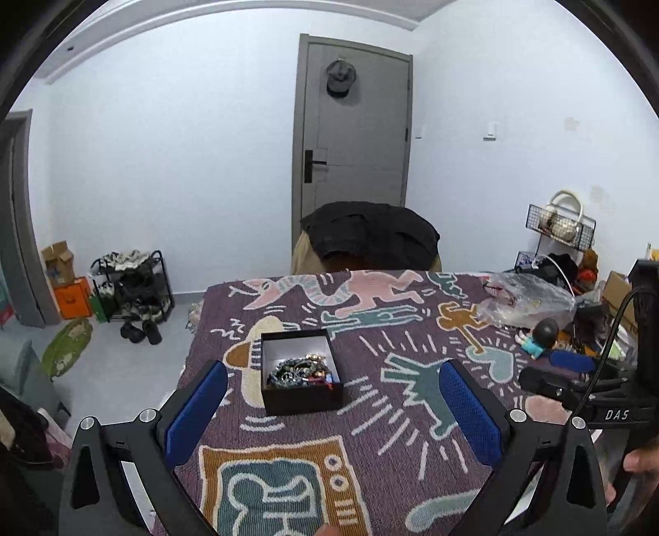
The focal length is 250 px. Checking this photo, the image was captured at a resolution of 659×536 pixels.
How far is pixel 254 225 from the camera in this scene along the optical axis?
172.7 centimetres

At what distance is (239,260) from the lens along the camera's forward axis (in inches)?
71.57

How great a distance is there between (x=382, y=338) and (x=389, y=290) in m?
0.192

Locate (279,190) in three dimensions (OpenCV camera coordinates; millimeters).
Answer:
(-362, -672, 1657)

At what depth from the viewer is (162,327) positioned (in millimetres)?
1539

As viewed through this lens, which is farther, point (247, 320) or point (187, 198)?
point (187, 198)

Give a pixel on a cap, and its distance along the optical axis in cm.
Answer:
(340, 77), 124.2 cm

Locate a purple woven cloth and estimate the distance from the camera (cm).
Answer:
[412, 342], 46.2 cm

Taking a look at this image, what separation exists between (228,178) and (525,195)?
1.745 meters

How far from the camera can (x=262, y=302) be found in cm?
56.6

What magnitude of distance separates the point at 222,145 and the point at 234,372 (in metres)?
1.611

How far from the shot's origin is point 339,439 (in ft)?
0.922

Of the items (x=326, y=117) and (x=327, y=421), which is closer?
(x=327, y=421)

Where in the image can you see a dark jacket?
(370, 231)

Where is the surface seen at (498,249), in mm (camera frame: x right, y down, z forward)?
(822, -183, 1048)

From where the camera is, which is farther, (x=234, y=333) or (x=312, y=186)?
(x=312, y=186)

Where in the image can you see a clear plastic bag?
(527,299)

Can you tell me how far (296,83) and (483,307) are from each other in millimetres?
1730

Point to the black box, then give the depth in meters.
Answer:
[301, 377], 0.332 meters

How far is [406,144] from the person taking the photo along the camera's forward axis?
1.687 meters

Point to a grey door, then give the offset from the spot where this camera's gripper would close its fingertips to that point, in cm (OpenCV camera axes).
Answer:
(354, 132), offset (16.2, -113.4, 143.9)

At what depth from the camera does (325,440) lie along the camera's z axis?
280 millimetres

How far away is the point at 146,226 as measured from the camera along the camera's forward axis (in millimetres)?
1478
